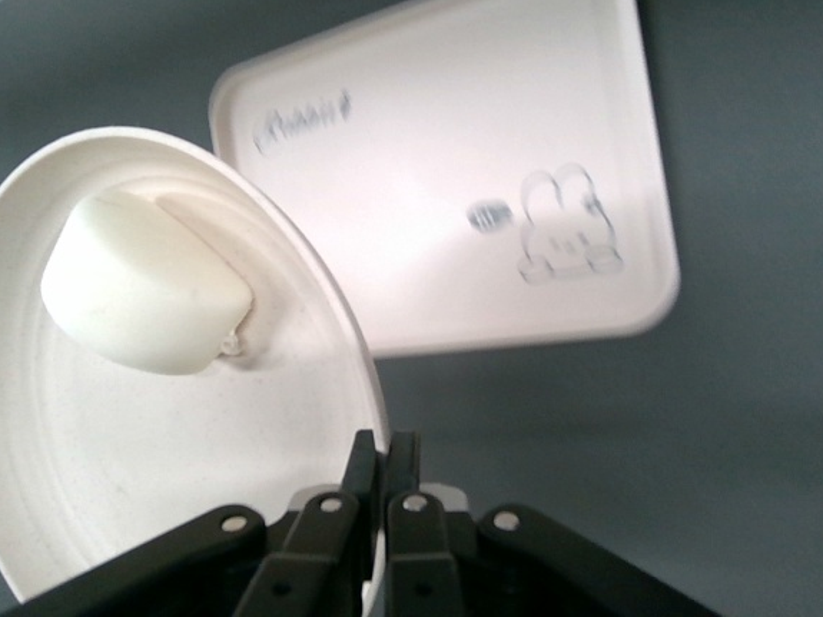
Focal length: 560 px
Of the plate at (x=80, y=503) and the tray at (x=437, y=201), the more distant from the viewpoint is the tray.
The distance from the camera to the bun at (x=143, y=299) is 6.6 inches.
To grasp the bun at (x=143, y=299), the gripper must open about 2.4 inches.
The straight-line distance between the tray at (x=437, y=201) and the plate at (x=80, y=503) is 9.7 inches.
